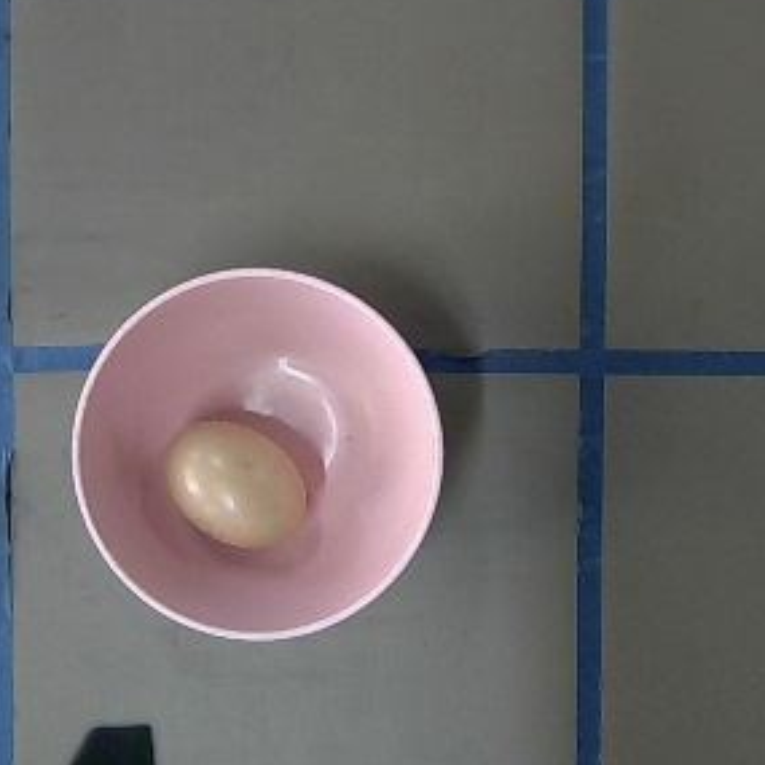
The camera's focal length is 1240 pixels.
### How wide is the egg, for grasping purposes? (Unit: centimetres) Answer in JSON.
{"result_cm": 5.8}

